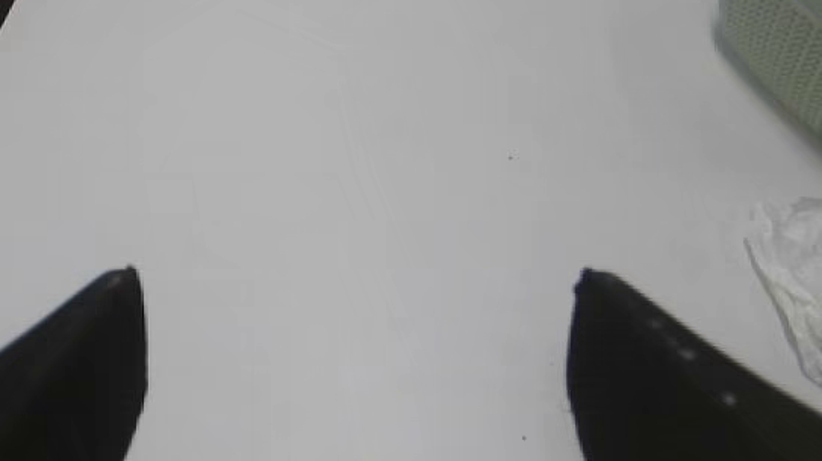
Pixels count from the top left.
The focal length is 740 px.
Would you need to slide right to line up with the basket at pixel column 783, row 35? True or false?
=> True
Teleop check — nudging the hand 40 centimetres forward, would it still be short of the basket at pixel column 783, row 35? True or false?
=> False
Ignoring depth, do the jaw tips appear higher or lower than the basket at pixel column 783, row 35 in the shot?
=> Lower
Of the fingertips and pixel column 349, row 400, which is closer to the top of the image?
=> The fingertips
